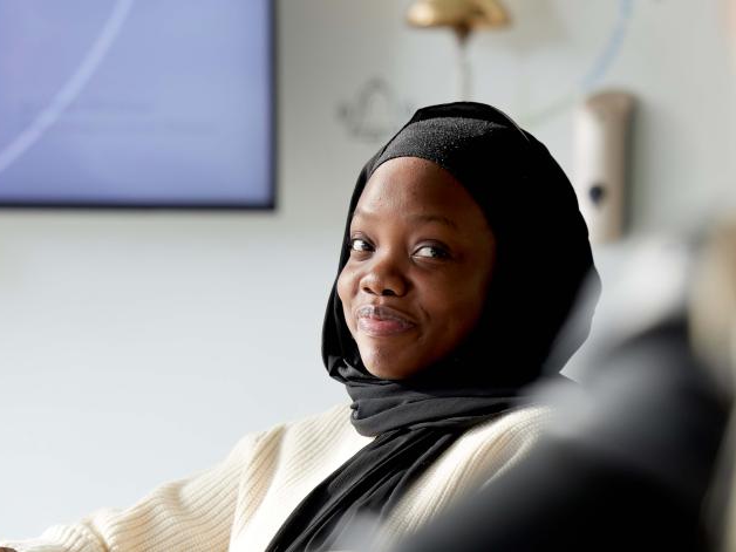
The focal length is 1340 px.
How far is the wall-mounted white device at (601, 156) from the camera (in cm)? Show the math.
Opposite edges: (608, 89), (595, 244)
Actual size ≈ 30.1 cm
Apparent size = √((608 − 595)² + (244 − 89)²) = 156 px
Distance = focal length × actual size ÷ apparent size = 1340 × 30.1 ÷ 156 = 258.6 cm
